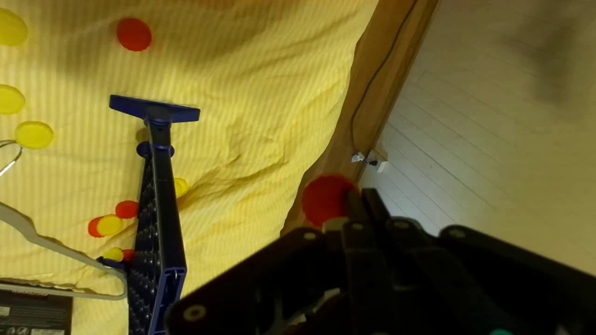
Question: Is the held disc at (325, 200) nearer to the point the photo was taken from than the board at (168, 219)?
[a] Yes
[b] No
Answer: a

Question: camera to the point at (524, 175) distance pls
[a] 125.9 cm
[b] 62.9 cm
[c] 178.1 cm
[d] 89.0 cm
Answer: a

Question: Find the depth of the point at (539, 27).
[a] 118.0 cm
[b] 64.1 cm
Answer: a

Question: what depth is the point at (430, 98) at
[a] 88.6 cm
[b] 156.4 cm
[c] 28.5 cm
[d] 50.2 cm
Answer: b

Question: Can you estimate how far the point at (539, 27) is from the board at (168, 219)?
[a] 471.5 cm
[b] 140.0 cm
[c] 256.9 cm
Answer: b

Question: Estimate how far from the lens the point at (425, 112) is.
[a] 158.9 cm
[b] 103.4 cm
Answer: a

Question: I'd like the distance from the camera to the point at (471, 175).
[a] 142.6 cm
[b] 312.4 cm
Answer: a

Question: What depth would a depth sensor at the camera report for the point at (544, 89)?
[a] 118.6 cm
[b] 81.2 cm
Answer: a

